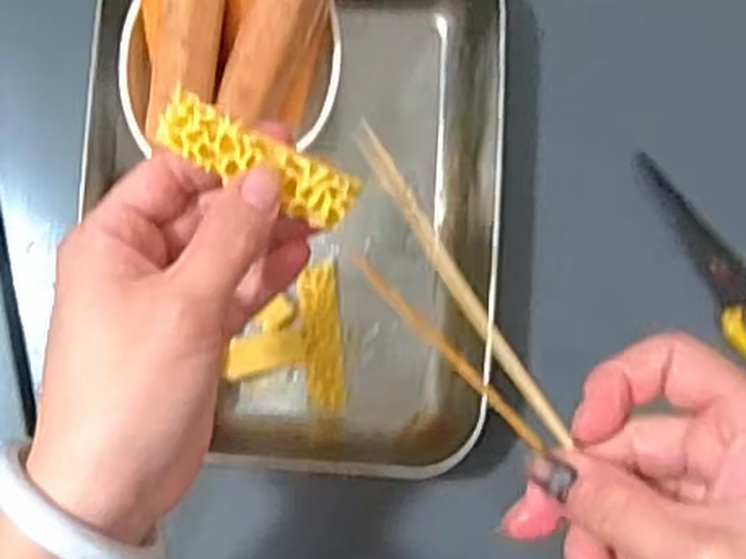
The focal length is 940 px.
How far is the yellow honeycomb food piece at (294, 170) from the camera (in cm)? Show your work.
Edge pixels: (163, 112), (349, 213)
Actual span ≈ 7.1 cm
Span in pixels = √((349 − 163)² + (213 − 112)²) = 212 px
Depth = focal length × actual span ÷ span in pixels = 940 × 7.1 ÷ 212 = 31.5 cm
